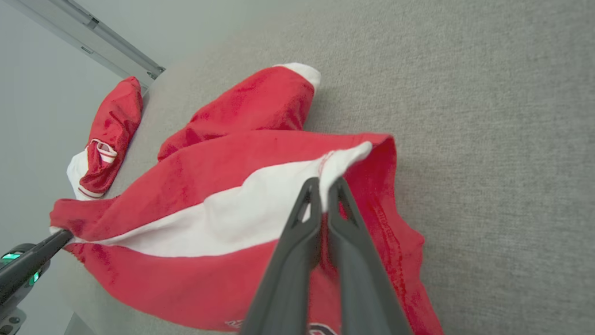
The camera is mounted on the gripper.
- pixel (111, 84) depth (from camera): 109 centimeters
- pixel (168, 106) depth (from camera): 48 centimeters
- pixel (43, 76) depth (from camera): 95 centimeters
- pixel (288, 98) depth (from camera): 21 centimeters
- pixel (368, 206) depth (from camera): 14 centimeters
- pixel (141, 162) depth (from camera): 44 centimeters
